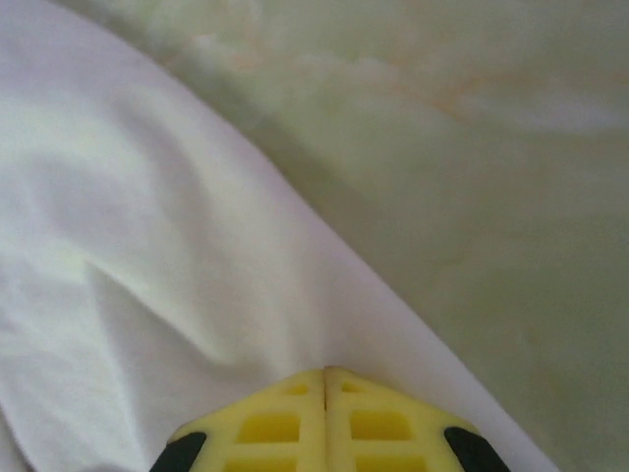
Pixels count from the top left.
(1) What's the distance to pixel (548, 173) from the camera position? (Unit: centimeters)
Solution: 7.5 cm.
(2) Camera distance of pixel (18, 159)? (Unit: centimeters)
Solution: Pixel (18, 159) sits about 13.0 cm away.
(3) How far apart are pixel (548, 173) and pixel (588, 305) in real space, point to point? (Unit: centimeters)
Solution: Roughly 2.7 cm.
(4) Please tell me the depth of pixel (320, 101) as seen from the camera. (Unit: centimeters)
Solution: Maybe 9.2 cm.
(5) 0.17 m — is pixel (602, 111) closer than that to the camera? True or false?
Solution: True.
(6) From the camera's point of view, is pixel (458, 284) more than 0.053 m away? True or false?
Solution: True.
